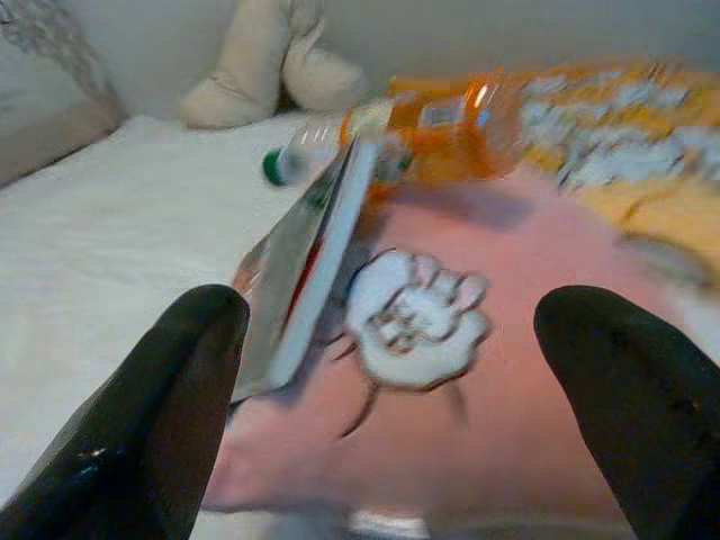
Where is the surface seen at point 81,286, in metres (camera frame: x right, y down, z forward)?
(-0.304, 0.020, 0.507)

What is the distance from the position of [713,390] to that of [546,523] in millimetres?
166

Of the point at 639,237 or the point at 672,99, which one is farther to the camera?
the point at 672,99

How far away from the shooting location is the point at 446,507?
18.4cm

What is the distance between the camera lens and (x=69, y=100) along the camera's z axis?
3.394ft

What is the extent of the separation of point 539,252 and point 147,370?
21.8 centimetres

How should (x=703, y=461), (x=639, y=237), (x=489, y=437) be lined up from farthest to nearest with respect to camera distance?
(x=639, y=237), (x=489, y=437), (x=703, y=461)

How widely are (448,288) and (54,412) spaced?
1.040 ft

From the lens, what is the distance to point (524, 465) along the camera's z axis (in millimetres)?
182

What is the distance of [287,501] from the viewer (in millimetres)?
183

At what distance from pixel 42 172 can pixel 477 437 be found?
100.8 centimetres

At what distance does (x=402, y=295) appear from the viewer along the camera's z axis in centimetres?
22.0

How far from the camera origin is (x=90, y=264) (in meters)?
0.551

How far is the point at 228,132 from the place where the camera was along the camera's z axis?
3.318ft

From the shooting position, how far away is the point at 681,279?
39.1cm

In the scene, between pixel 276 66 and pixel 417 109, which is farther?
pixel 276 66

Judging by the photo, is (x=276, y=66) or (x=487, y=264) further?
(x=276, y=66)

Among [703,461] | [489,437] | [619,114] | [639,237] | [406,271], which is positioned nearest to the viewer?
[703,461]

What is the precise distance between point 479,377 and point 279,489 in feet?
0.303

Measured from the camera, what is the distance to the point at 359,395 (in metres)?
0.191

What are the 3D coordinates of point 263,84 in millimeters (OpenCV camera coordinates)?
(-219, -432, 1080)

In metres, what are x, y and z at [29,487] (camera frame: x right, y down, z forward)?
(-0.037, 0.025, 0.053)

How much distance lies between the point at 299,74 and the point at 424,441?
3.390ft
